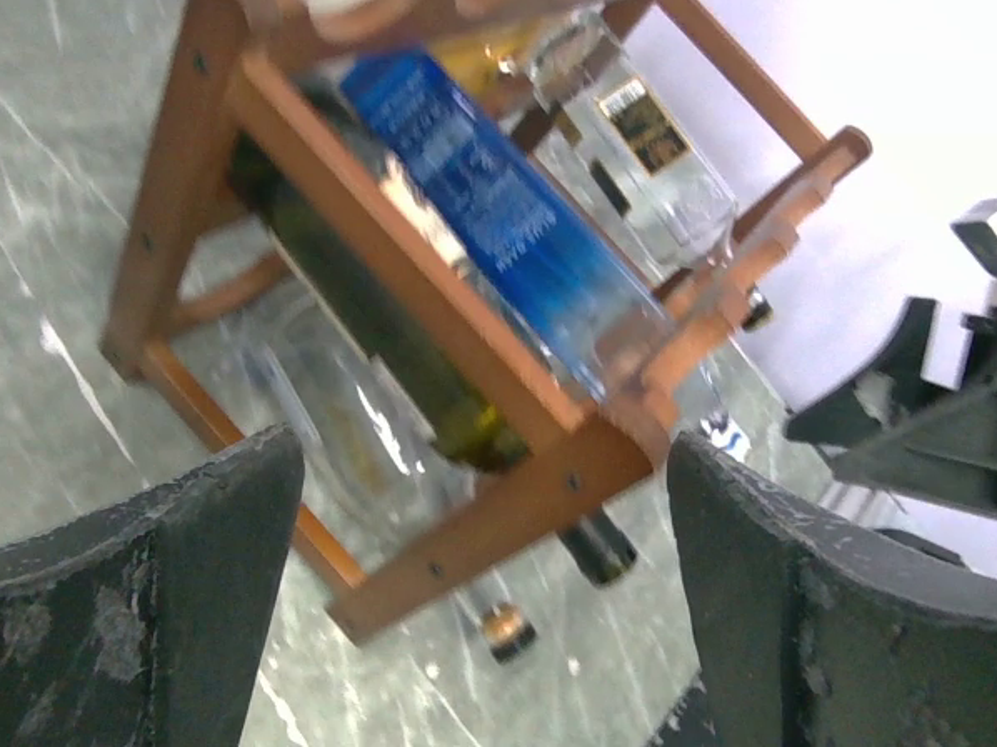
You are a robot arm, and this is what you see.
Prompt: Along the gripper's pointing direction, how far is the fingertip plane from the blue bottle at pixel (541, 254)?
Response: That'd be 20.5 cm.

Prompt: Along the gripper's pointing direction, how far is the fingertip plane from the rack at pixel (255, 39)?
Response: That'd be 16.3 cm.

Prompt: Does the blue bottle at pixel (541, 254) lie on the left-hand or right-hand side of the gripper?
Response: Easy: right.

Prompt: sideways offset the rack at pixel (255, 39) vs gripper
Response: It comes to 8.6 cm to the left.

